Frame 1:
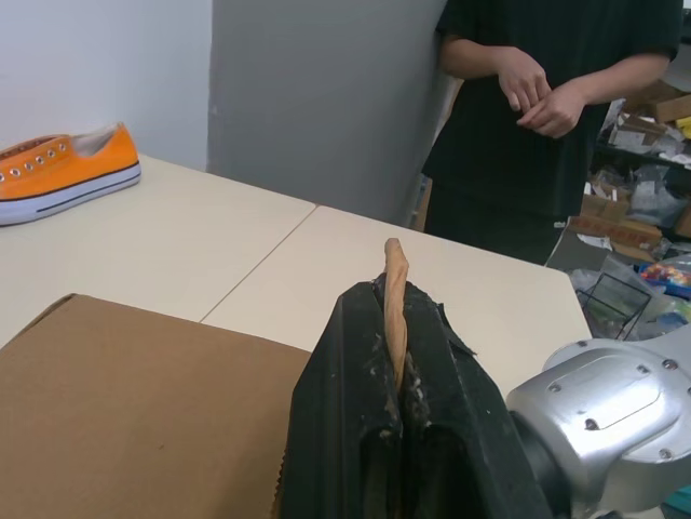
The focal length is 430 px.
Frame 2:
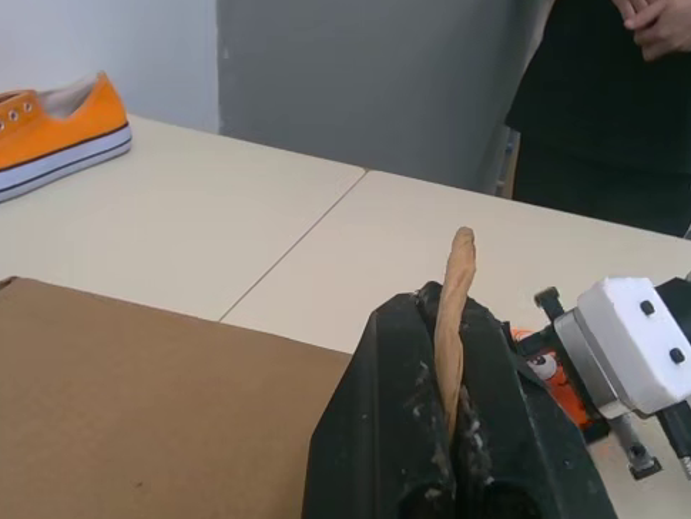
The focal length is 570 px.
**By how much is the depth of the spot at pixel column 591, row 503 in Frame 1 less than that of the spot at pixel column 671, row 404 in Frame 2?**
1.3 in

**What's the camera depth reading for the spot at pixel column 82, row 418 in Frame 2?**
6.2 in

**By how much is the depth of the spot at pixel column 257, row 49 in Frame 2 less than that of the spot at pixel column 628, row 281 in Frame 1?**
15.5 in

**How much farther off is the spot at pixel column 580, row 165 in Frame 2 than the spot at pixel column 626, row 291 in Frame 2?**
26.5 in

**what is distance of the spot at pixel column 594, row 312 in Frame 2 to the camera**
7.9 in

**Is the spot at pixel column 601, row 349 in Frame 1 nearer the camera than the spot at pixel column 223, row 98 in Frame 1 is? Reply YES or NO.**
YES

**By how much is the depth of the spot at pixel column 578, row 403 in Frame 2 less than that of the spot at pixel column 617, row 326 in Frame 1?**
41.8 in

